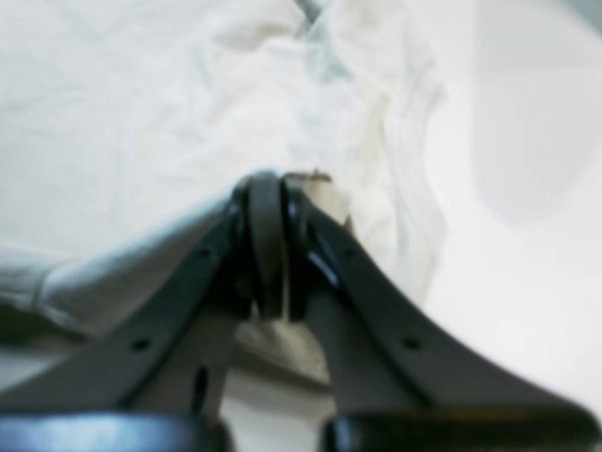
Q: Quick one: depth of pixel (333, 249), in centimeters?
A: Approximately 8.5 centimeters
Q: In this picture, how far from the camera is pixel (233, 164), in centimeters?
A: Approximately 27.5 centimeters
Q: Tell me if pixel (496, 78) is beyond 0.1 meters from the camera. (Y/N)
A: Y
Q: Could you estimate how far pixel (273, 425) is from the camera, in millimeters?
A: Approximately 210 millimeters
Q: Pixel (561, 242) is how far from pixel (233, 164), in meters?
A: Approximately 0.258 meters
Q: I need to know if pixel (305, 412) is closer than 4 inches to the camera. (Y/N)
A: N
